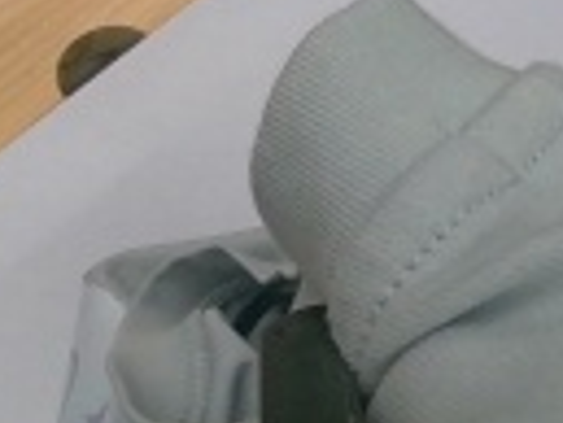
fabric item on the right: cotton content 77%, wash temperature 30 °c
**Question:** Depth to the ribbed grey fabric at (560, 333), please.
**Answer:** ~88 millimetres

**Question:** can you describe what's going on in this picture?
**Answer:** a pale grey-green piece of clothing or cloth with a ribbed band and a stitched seam fills the right side. below it there's more crumpled pale material and a dark piece poking up at the bottom. behind them is a plain whitish surface, with a bit of light wood and a dark round spot in the top left corner.

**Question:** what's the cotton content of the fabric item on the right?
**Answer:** 77%

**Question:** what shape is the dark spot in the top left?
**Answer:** round, partly cut off

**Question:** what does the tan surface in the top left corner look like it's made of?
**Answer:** it looks like light wood or a wood-look finish.

